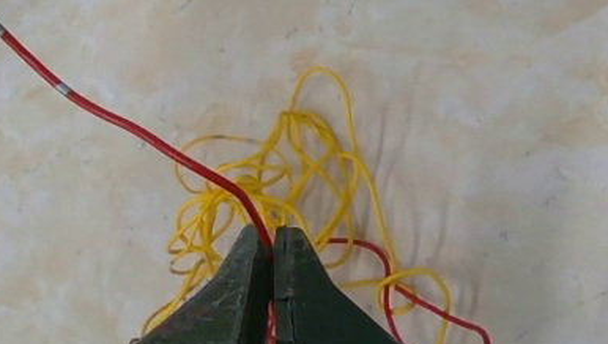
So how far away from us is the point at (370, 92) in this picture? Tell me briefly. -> Close to 26.1 cm.
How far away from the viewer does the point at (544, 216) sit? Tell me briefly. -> Approximately 22.4 cm.
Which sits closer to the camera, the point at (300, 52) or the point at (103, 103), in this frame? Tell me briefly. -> The point at (300, 52) is in front.
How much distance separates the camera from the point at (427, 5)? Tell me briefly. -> 25.5 cm.
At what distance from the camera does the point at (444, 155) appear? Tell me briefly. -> I'd say 24.3 cm.
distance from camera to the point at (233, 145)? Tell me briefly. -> 28.7 cm or so.
